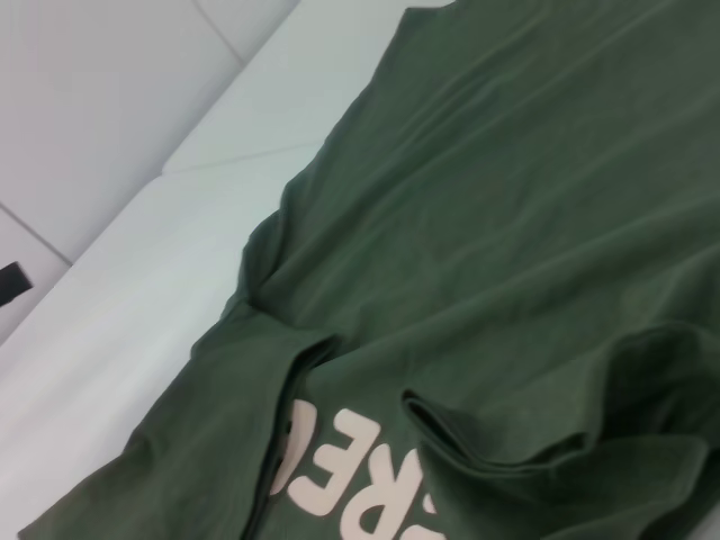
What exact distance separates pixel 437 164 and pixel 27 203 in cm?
59.9

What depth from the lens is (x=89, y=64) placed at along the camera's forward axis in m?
0.89

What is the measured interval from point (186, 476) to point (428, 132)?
0.30 metres

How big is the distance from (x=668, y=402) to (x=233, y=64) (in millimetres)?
910

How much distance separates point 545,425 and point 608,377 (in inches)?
1.30

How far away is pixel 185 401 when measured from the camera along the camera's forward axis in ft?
1.41

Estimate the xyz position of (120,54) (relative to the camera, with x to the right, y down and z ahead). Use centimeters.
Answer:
(-32.7, -29.3, 91.9)

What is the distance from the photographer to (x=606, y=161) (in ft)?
1.25

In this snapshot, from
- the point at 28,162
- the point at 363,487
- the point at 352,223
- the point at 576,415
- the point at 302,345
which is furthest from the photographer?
the point at 28,162

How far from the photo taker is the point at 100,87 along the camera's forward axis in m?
0.91

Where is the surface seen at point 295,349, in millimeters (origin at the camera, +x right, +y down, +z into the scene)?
(-41, 44, 394)

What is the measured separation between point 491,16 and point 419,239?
0.909 ft

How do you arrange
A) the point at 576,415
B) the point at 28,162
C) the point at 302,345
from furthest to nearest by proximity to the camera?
the point at 28,162
the point at 302,345
the point at 576,415

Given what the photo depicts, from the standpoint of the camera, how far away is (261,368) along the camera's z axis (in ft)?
1.31

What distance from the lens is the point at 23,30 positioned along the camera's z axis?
2.748 ft

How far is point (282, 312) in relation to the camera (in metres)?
0.47

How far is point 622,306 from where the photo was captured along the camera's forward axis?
30.6 cm

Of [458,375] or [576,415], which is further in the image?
[458,375]

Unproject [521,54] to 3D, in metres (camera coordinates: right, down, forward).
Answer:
(0.119, -0.168, 0.527)

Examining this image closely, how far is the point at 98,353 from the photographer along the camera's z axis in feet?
2.06

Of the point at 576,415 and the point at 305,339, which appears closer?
the point at 576,415

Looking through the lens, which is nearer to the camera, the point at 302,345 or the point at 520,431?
the point at 520,431

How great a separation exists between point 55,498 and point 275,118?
473 mm
